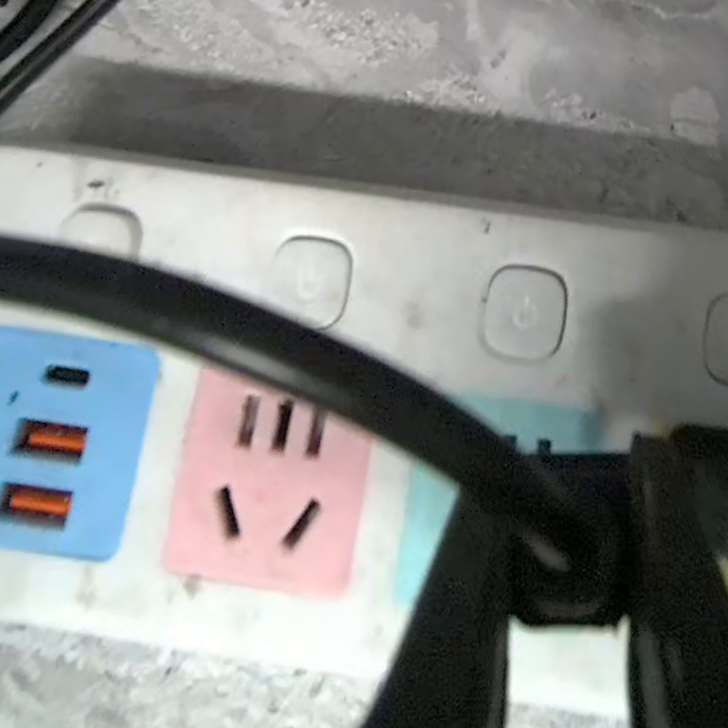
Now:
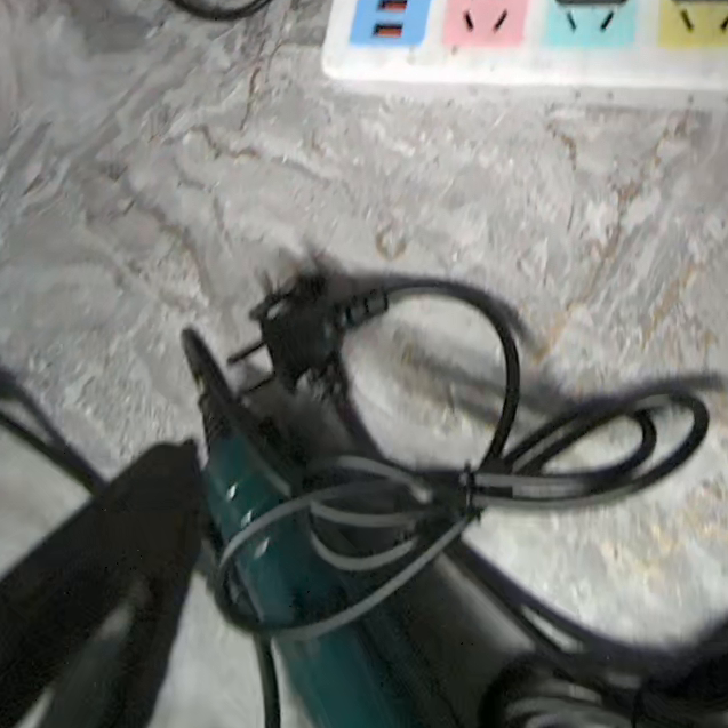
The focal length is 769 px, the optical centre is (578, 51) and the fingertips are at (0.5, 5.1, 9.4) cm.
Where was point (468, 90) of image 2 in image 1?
[218, 660]
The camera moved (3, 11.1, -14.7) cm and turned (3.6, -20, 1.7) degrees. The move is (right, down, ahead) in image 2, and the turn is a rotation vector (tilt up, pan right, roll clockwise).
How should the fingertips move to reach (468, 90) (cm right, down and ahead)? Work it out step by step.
Match in image 1: (218, 660)
Lens distortion: small
Corrected for the turn = (218, 660) rotated by (-3.6, 20, -1.7) degrees = (517, 688)
Parallax in y = 688 - 90 = 598 px
Pixels from centre = 688 - 51 = 637 px
Depth = (focal length * move down - pixels from centre * move ahead) / parallax = (769 * 11.1 - 637 * (-14.7)) / 598 = (8535.9 - (-9363.9)) / 598 = 17899.8 / 598 = 29.9 cm
Right of the camera = (x - centre x) * depth / focal length = (468 - 578) * 29.9 / 769 = -4.3 cm
Down from the camera = (y - centre y) * depth / focal length = (90 - 51) * 29.9 / 769 = 1.5 cm
From the fingertips = (right, down, depth) - fingertips = (-4.3, 1.5, 29.9) - (0.5, 5.1, 9.4) = (-4.8, -3.6, 20.5) cm
Between the fingers? no
